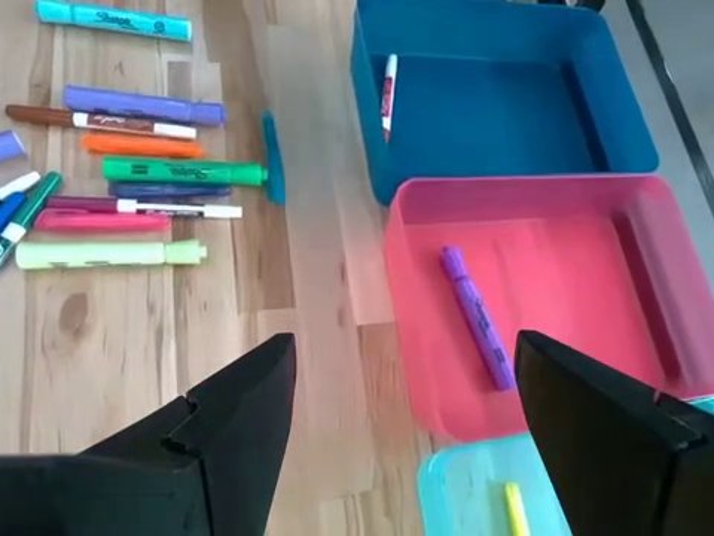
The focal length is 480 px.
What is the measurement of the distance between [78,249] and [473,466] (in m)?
0.324

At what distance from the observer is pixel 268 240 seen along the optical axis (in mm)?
384

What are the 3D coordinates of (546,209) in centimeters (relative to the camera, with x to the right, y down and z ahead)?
(17.1, -5.3, 43.0)

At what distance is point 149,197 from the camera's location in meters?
0.368

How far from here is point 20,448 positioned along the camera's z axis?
301 millimetres

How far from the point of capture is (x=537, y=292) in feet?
1.377

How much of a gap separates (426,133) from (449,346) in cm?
20.2

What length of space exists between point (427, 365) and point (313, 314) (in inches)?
4.05

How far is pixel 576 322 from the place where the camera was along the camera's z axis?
1.369 feet

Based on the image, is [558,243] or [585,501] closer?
[585,501]

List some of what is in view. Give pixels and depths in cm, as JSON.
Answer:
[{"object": "blue tray", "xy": [491, 112], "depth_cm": 47.9}, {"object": "yellow marker", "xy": [515, 511], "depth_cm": 34.6}, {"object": "pink tray", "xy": [565, 283], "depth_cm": 42.9}]

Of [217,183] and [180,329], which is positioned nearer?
[180,329]

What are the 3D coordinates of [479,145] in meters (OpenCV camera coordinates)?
(0.119, -0.119, 0.462)

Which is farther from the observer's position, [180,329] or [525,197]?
[525,197]

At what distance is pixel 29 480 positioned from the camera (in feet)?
0.117

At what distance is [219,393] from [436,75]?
468mm

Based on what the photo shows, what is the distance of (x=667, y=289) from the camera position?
1.377ft

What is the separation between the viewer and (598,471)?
74 mm
